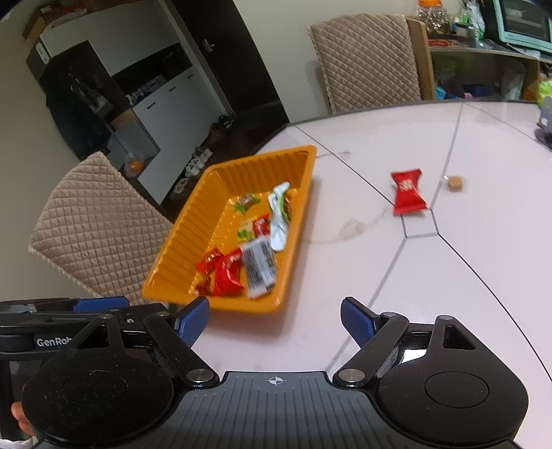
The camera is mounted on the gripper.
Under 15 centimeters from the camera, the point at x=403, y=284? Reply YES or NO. NO
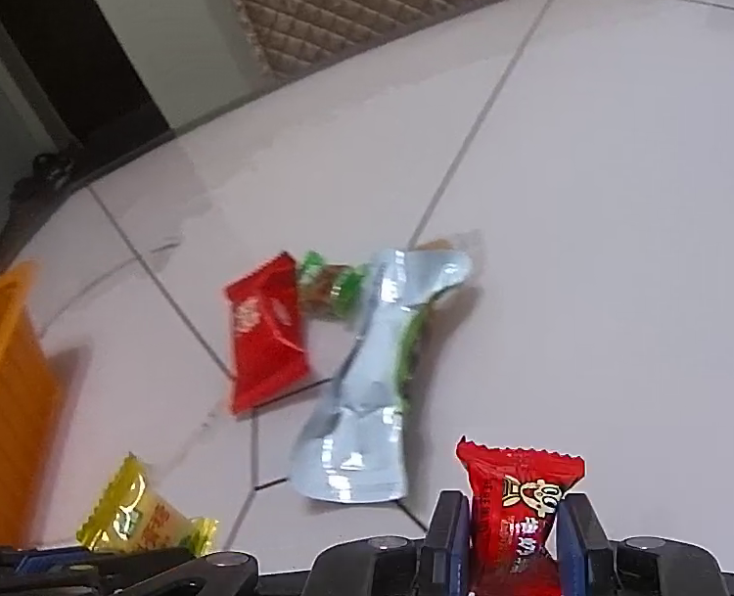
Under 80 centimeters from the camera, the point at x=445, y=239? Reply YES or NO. YES
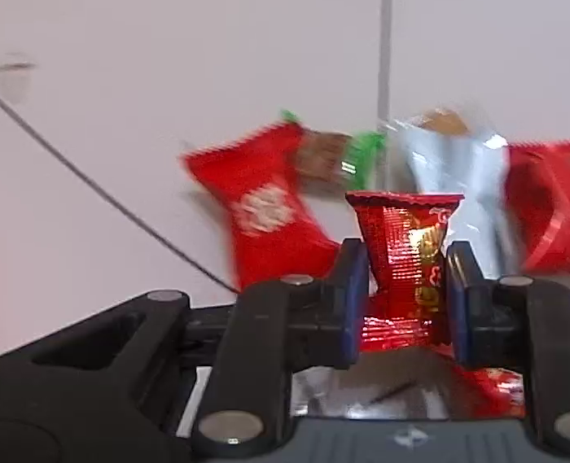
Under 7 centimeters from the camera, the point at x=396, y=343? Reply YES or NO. NO
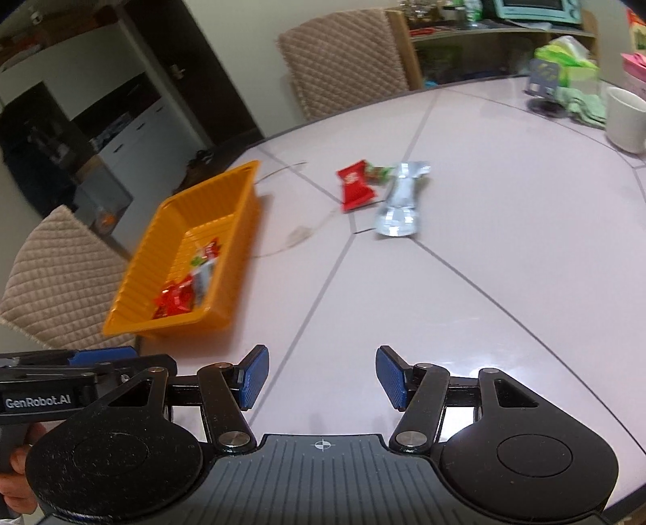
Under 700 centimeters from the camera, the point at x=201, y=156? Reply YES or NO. YES
